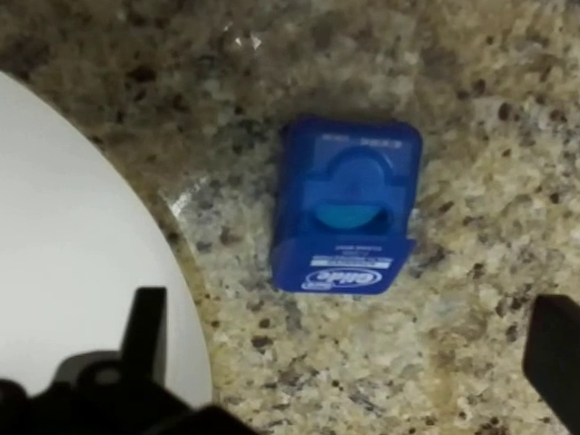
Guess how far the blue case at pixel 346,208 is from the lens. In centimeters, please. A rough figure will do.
20 centimeters from the camera.

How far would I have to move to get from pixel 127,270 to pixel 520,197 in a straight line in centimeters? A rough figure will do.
Close to 13 centimeters.

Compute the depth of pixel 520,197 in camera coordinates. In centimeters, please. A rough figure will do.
Somewhere near 23 centimeters.

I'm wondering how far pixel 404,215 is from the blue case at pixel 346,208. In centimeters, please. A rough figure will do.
Close to 2 centimeters.

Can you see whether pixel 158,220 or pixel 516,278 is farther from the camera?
pixel 516,278

